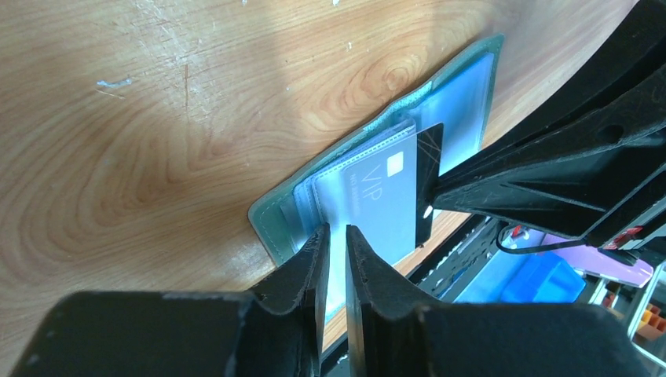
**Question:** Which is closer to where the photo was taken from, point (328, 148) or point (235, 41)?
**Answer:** point (235, 41)

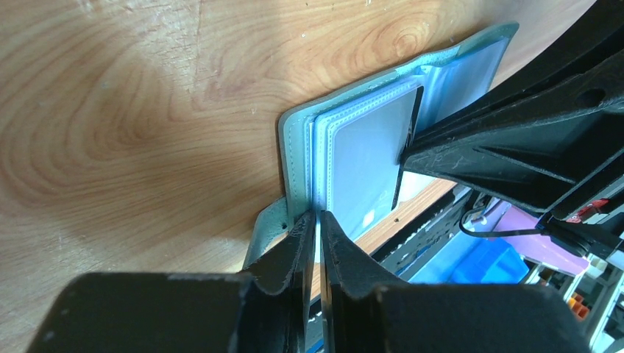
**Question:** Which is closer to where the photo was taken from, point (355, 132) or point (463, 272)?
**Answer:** point (355, 132)

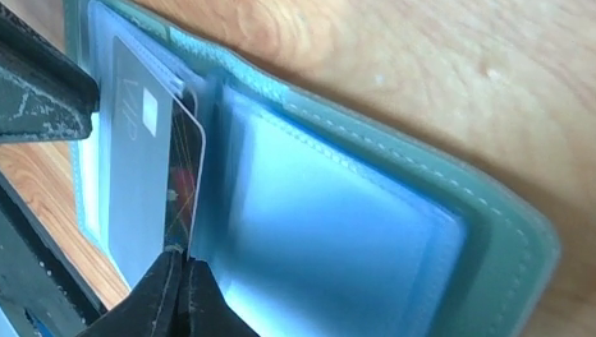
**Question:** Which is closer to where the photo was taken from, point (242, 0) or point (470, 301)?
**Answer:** point (470, 301)

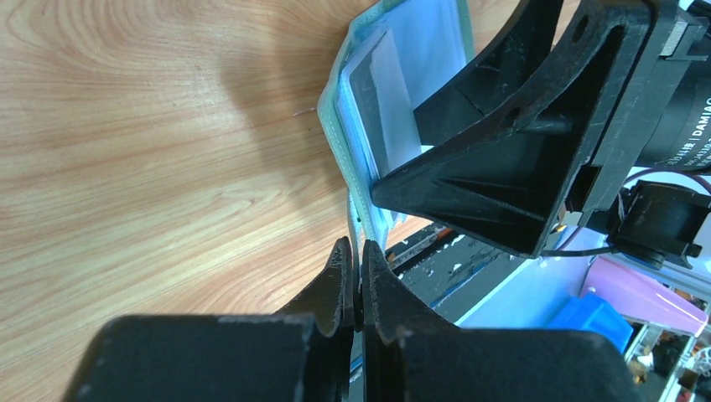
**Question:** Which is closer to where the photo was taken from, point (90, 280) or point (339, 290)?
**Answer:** point (339, 290)

